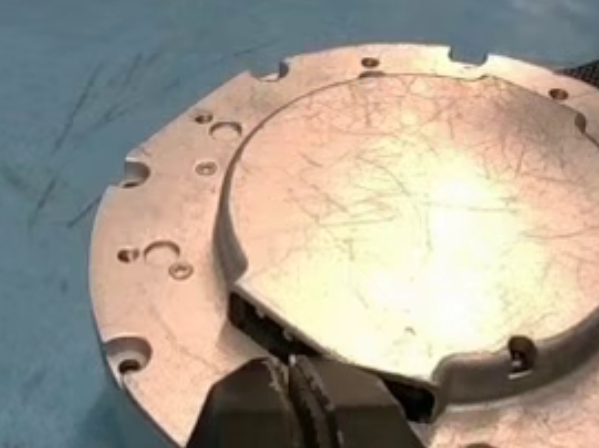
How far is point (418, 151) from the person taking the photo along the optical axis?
131 mm

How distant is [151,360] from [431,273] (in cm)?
3.8

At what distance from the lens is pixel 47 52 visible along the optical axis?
9.97 inches

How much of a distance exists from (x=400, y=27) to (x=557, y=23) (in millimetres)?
46

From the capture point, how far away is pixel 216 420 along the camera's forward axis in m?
0.08

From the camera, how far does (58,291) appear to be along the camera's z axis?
6.76 inches

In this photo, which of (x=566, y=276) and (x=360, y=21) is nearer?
(x=566, y=276)

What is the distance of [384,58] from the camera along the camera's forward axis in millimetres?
155

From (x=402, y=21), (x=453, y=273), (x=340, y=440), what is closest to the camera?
(x=340, y=440)

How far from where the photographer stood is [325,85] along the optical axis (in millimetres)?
149

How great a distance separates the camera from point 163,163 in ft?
0.46

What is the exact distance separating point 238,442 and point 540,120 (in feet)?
0.27

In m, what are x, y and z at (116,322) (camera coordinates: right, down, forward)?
(-0.025, 0.014, 0.117)

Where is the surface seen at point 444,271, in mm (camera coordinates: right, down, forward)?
(18, 6, 115)

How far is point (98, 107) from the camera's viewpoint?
0.754 ft

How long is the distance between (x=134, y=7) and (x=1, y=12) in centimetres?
4.2

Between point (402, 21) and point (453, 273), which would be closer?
point (453, 273)

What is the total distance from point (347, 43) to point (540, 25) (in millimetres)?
57

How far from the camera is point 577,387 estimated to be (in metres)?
0.11

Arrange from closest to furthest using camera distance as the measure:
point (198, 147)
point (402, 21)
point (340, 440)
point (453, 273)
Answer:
point (340, 440)
point (453, 273)
point (198, 147)
point (402, 21)

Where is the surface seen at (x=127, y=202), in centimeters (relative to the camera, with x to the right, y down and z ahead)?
(-2.6, -0.3, 13.4)

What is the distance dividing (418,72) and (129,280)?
0.205 feet

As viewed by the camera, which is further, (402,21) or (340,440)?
(402,21)
